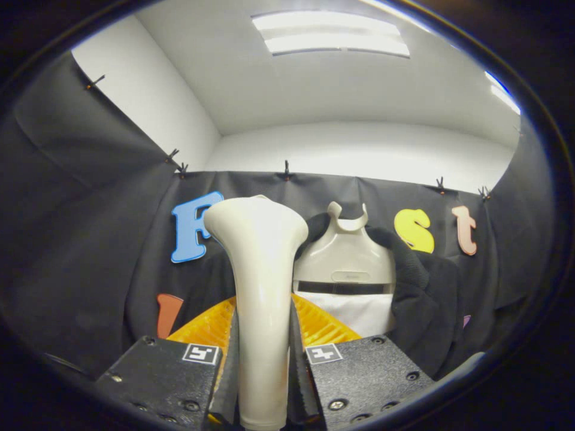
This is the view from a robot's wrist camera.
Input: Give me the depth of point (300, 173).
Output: 89.7 cm.
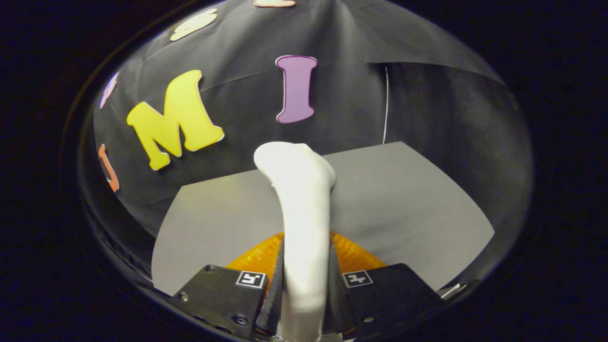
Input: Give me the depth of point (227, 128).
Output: 42.8 cm.
